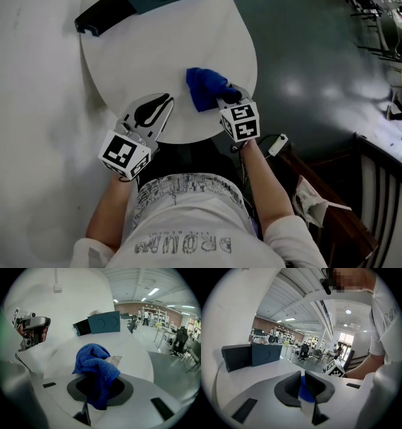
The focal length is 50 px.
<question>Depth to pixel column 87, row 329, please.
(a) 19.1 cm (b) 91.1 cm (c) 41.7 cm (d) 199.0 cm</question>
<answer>(c)</answer>
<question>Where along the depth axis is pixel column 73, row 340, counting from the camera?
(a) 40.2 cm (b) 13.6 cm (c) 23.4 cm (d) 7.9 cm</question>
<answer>(a)</answer>
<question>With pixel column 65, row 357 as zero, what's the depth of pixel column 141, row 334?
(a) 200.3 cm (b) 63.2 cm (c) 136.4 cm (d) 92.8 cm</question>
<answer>(a)</answer>
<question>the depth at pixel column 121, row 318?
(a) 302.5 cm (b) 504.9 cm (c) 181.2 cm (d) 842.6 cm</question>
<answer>(a)</answer>
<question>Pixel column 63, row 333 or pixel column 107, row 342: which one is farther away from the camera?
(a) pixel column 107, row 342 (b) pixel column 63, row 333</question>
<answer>(b)</answer>
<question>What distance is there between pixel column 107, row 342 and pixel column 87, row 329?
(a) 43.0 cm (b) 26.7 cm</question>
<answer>(b)</answer>
